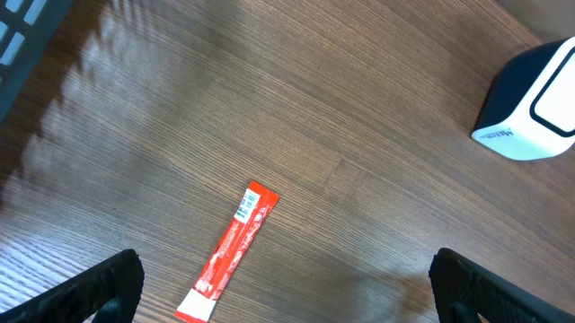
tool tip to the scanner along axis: 9.2in
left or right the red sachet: left
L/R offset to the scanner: 10.2in to the right
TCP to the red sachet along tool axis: 6.4in
